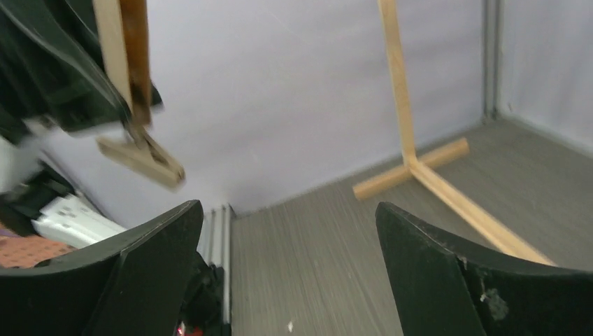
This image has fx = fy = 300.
tool tip to the clip at pixel 143,159 along axis: 45 millimetres
the clip at pixel 143,159 side-to-side offset: left: 90 millimetres
